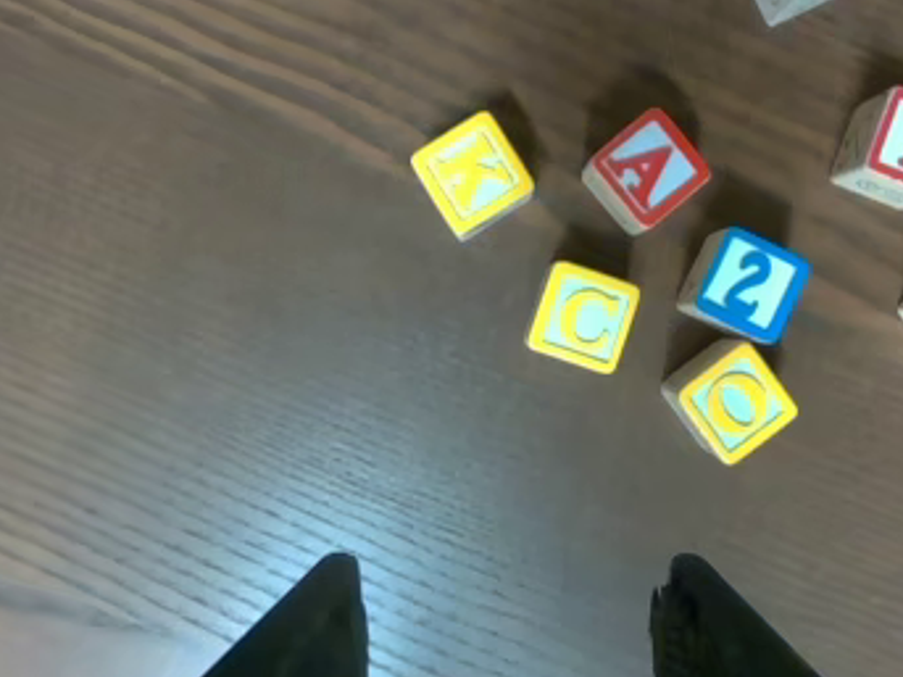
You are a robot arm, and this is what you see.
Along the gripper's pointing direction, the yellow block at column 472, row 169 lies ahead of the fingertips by 8 in.
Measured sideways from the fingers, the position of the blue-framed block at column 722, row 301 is 3 in to the right.
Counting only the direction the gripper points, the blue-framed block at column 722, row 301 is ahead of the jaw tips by 7 in.
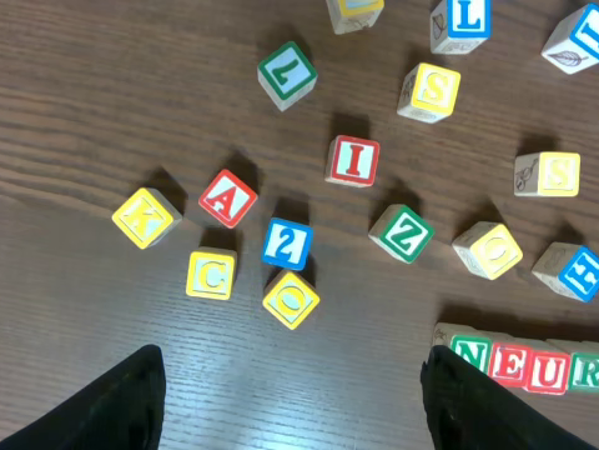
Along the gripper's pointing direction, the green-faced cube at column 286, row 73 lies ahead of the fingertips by 8 in.
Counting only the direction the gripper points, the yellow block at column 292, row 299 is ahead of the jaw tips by 6 in.
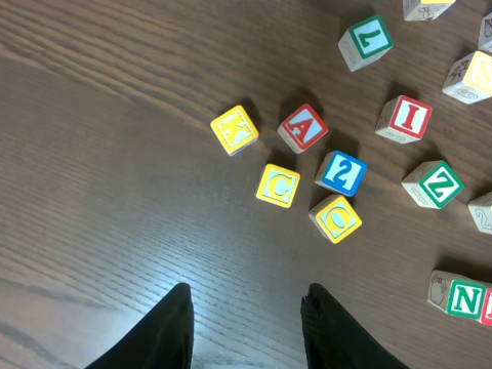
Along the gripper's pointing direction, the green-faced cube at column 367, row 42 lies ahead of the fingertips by 9 in.
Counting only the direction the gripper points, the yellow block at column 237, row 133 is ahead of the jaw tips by 8 in.
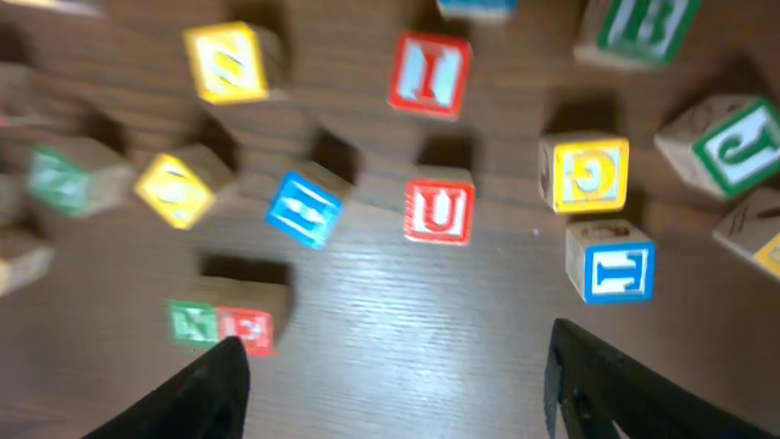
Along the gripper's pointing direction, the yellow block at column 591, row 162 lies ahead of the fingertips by 4 in.
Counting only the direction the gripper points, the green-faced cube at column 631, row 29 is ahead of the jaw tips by 4 in.
